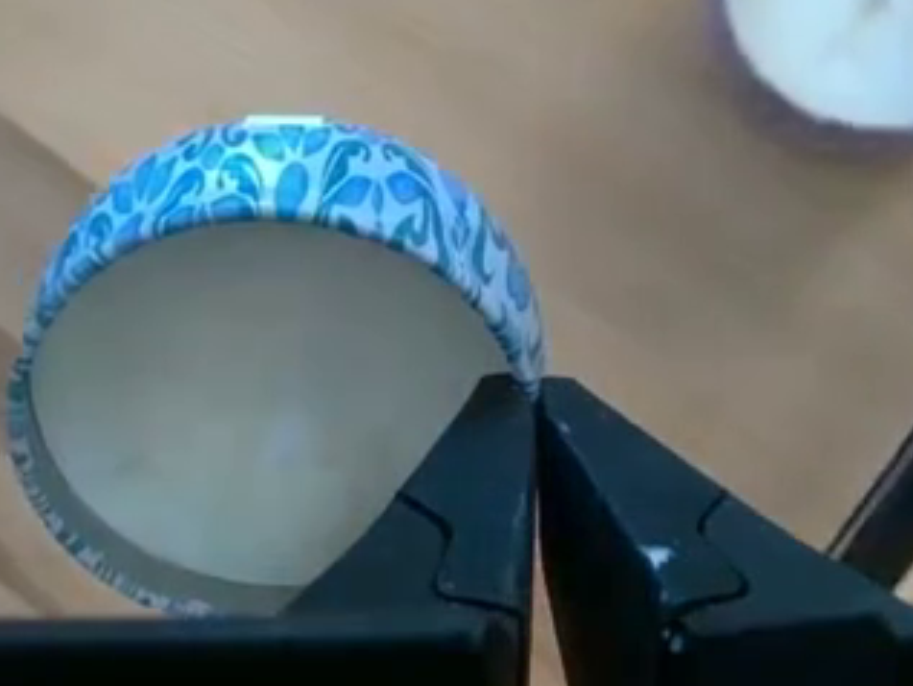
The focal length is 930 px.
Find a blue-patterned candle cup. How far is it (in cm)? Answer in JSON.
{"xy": [286, 304], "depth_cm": 11.3}
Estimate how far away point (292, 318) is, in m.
0.114
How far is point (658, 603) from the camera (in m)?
0.060
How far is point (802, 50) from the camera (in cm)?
16.6
